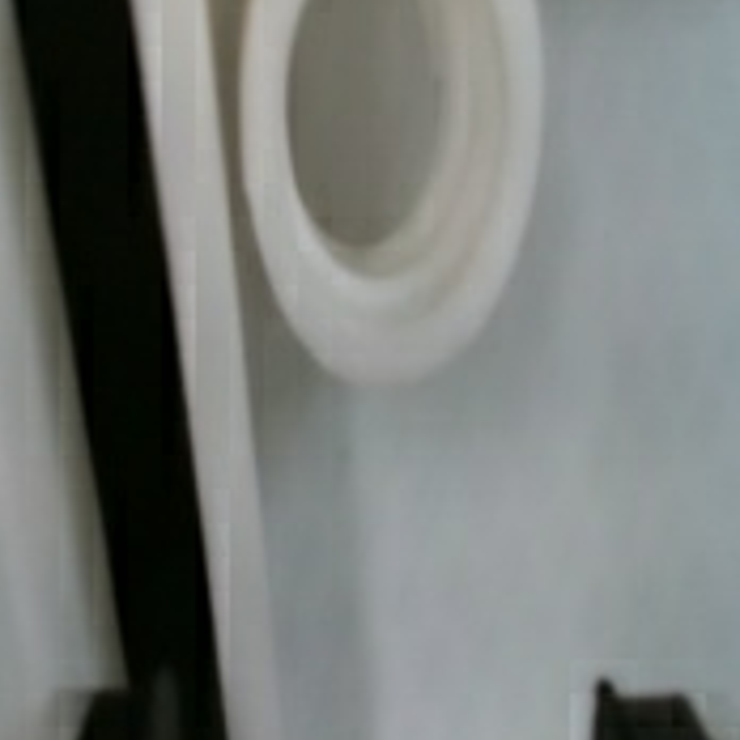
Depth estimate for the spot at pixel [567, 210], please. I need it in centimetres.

11.0 cm

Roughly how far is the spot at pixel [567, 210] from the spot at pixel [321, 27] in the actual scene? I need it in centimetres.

4.3 cm

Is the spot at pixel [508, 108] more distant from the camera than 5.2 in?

no

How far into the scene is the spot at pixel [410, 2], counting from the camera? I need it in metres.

0.098 m

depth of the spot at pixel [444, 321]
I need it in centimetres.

8.2 cm

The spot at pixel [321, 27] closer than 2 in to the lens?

no

